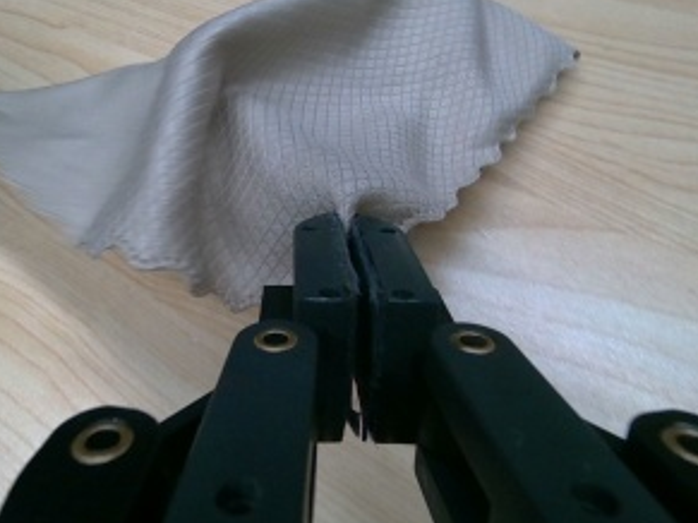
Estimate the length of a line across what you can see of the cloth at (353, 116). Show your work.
Actual span ≈ 19.0 cm
Opposite edges: (21, 194), (564, 68)
Apparent span = √((564 - 21)² + (194 - 68)²) = 557 px
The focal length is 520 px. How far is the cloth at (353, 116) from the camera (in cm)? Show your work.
Distance from the camera = focal length × actual span / apparent span = 520 × 19.0 / 557 = 17.7 cm
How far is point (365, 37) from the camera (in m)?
0.17
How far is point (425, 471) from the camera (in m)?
0.07
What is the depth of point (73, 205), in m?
0.17
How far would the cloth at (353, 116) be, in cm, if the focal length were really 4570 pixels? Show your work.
Distance from the camera = focal length × actual span / apparent span = 4570 × 19.0 / 557 = 155.9 cm
